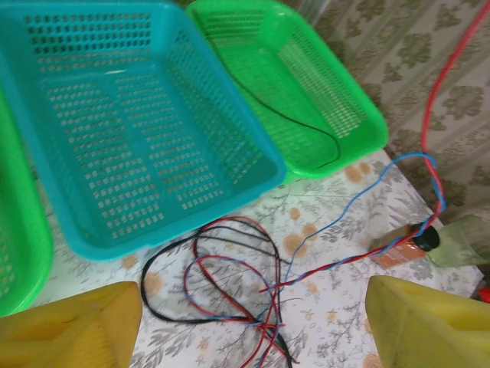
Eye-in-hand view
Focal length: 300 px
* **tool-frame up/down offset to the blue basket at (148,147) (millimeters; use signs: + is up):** -74
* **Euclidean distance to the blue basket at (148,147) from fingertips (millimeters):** 397
